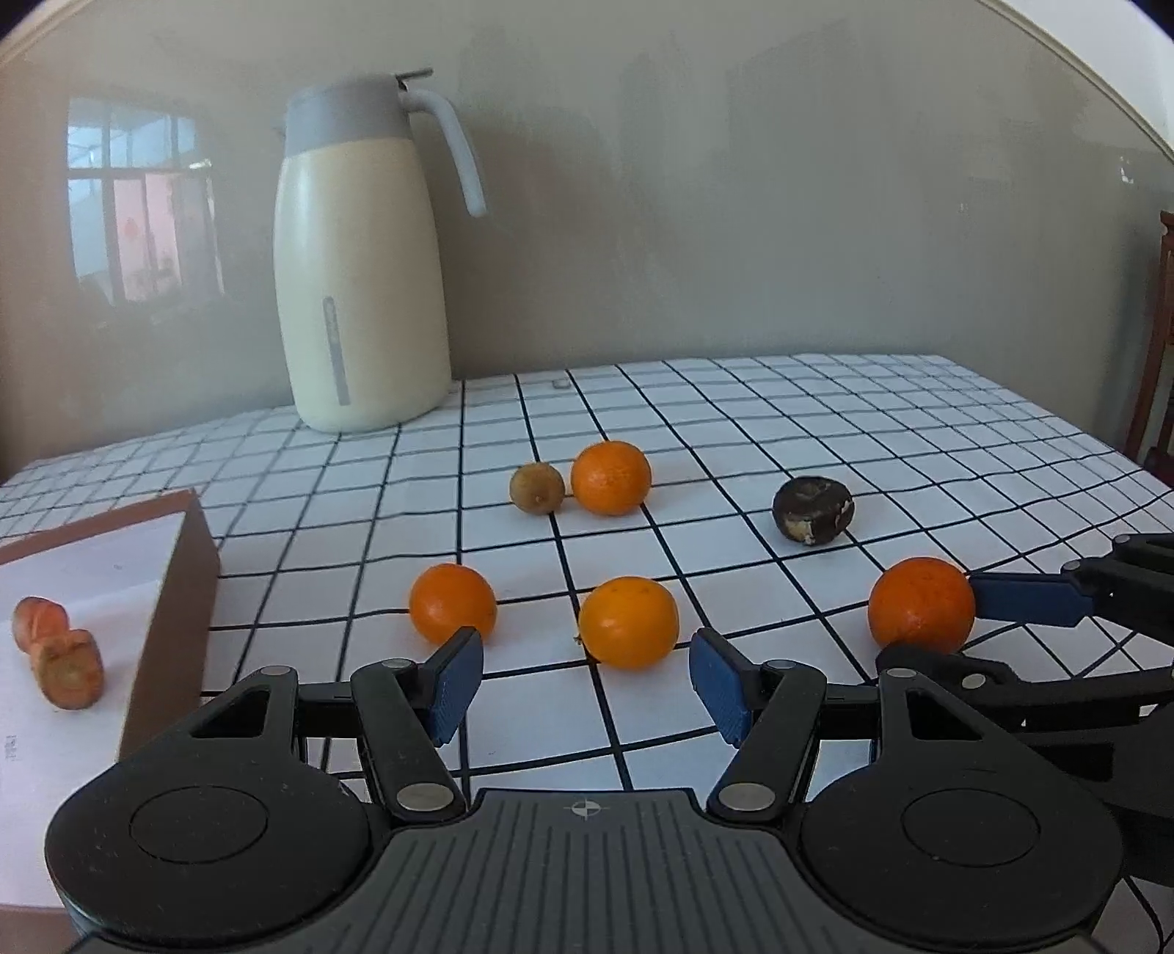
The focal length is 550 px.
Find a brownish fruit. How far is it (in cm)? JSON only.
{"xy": [536, 485], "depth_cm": 27.1}
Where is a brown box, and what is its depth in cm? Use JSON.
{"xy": [165, 677], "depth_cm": 14.0}
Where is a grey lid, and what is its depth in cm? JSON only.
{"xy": [360, 107], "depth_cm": 28.5}
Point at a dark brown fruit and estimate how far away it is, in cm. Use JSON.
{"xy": [813, 508], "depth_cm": 23.9}
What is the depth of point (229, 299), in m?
0.42
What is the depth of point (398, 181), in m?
0.33
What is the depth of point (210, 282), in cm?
40.3
